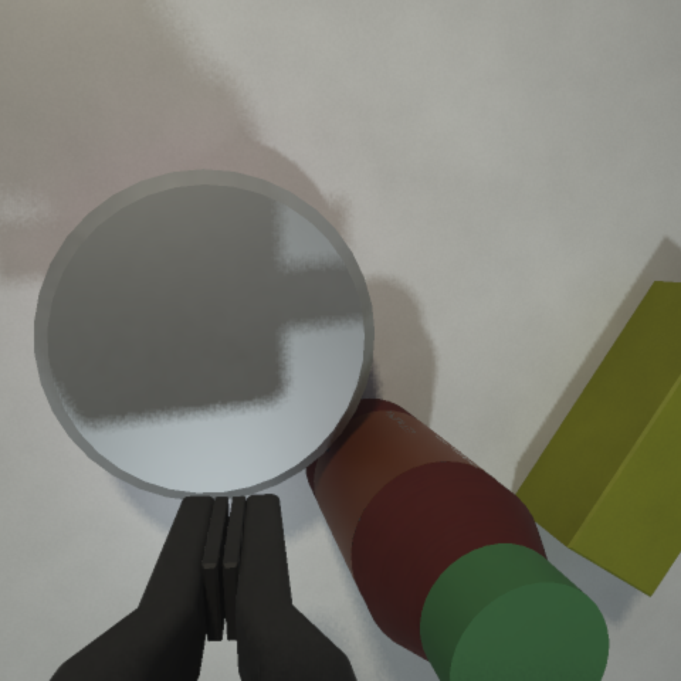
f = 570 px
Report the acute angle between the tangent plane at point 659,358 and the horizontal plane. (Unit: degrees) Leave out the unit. 90
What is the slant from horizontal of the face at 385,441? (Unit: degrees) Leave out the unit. 90
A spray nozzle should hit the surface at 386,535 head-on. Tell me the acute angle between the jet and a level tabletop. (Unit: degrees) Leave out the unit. 23
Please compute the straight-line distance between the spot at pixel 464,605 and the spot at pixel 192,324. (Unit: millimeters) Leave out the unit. 85
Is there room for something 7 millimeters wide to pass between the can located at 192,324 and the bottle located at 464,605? Nope
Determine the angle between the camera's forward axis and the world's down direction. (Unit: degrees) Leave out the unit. 17
